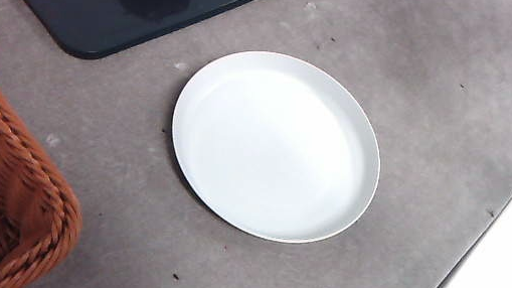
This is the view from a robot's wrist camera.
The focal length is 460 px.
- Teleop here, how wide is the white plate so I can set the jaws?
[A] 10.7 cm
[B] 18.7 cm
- B
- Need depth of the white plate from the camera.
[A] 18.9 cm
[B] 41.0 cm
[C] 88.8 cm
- B
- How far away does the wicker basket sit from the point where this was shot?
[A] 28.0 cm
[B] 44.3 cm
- A
